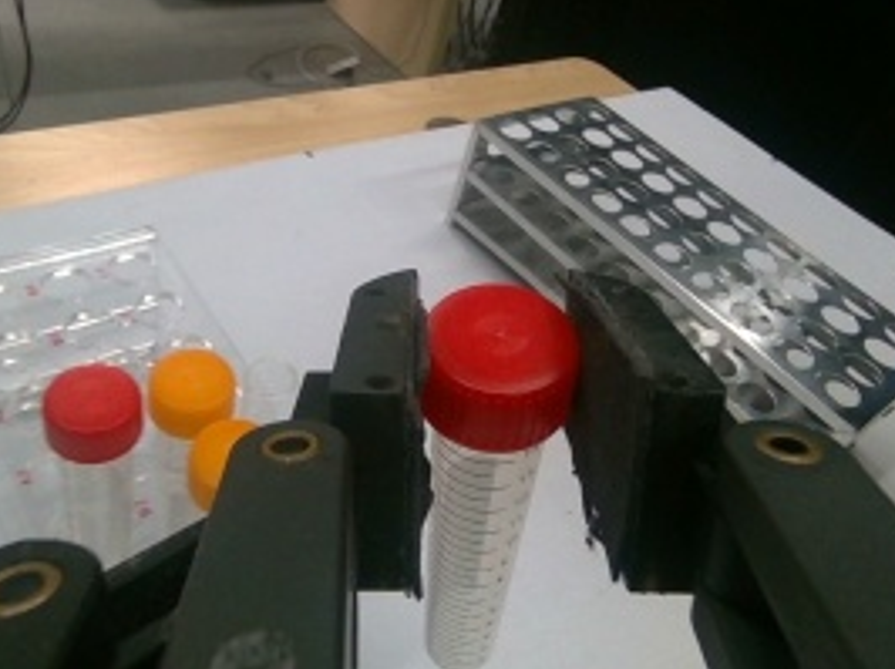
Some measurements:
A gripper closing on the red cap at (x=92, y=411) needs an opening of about 2.0 cm.
